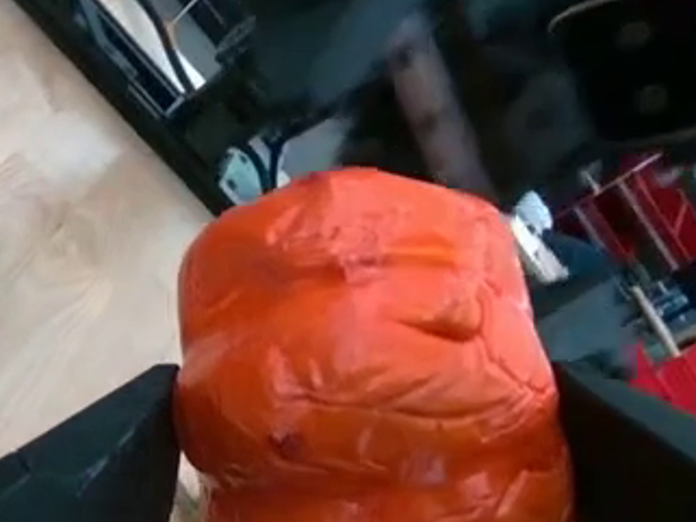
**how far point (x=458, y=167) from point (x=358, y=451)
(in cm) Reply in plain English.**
The distance separating point (x=458, y=167) and point (x=358, y=451) is roughly 13.1 centimetres.

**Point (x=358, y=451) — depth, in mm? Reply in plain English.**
Relative to the camera, point (x=358, y=451) sits at a depth of 84 millimetres.

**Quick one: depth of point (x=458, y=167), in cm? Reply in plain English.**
Seen from the camera, point (x=458, y=167) lies at a depth of 20.2 centimetres.

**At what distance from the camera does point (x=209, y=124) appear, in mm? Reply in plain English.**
Measured from the camera, point (x=209, y=124) is 522 millimetres away.

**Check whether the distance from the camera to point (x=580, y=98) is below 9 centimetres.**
No

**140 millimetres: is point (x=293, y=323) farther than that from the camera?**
No

